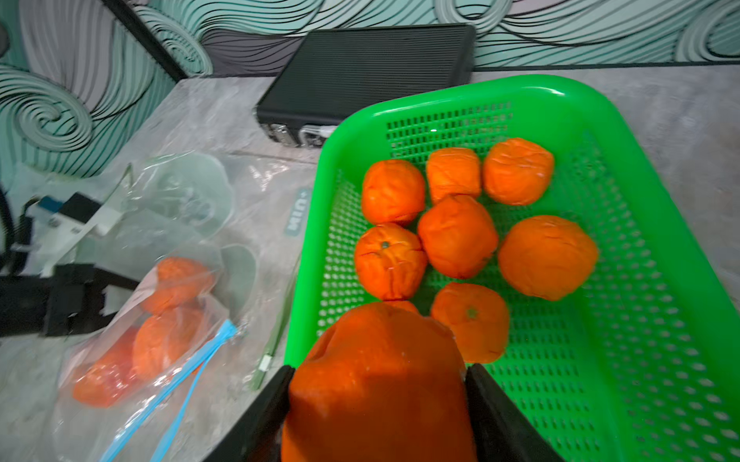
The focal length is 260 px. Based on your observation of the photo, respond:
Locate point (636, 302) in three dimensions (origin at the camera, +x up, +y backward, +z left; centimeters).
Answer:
(-4.8, -18.4, -19.1)

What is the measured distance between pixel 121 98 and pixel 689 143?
102.1cm

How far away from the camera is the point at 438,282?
273 millimetres

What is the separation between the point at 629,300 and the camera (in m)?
0.188

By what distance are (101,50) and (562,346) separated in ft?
3.124

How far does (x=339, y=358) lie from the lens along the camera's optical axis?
0.080 meters

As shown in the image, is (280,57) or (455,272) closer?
(455,272)

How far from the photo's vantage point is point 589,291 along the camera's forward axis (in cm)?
22.3

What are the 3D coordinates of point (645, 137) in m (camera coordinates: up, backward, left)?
(0.104, -0.303, -0.329)

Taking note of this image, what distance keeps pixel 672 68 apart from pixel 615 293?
0.358 metres

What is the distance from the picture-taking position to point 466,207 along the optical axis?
9.14 inches

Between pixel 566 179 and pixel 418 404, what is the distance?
27.1cm

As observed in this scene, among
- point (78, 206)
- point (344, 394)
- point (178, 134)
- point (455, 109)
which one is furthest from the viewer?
point (178, 134)

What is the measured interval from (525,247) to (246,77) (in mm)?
710

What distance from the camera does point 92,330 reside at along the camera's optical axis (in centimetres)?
28.3

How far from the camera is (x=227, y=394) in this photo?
0.285 meters

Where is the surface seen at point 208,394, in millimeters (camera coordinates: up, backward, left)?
(-164, -289, 173)

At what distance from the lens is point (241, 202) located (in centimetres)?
40.6

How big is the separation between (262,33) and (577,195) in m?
0.621

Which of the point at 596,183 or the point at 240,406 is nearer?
the point at 596,183

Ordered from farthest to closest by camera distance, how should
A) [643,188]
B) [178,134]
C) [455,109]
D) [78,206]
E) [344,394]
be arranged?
1. [178,134]
2. [78,206]
3. [455,109]
4. [643,188]
5. [344,394]

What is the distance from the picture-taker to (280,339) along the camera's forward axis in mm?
299

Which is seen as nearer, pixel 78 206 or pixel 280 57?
pixel 78 206
